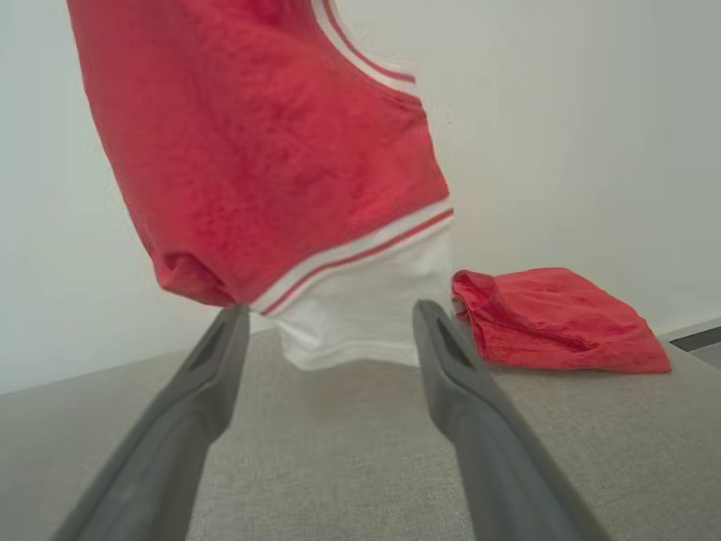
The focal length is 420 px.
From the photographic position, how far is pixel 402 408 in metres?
0.33

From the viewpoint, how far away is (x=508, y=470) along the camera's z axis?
6.5 centimetres

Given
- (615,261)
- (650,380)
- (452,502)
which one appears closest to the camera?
(452,502)

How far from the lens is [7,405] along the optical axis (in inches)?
17.84

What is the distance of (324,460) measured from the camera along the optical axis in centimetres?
29.3

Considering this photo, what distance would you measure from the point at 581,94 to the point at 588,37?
0.278ft

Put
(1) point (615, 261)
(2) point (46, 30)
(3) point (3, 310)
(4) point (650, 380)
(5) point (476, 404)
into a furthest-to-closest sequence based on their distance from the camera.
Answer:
(1) point (615, 261) → (3) point (3, 310) → (2) point (46, 30) → (4) point (650, 380) → (5) point (476, 404)

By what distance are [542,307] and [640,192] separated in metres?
0.53

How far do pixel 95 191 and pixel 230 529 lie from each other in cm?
57.0

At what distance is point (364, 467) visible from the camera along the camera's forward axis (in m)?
0.28

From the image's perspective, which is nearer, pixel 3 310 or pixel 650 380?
pixel 650 380

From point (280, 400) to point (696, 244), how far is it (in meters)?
0.85

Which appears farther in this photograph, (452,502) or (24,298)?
(24,298)

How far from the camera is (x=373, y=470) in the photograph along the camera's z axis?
278mm

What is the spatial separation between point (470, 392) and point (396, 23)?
26.73 inches

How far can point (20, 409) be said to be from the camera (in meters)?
0.43

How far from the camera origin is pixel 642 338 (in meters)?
0.34

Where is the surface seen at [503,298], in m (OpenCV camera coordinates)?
(0.126, 0.024, 0.366)

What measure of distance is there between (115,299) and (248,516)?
0.53m

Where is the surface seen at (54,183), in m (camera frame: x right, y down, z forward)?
(-0.463, -0.132, 0.611)

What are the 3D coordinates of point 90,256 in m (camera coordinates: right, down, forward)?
(-0.430, -0.024, 0.641)

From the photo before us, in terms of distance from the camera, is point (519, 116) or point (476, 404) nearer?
point (476, 404)

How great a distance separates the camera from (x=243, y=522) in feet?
0.83
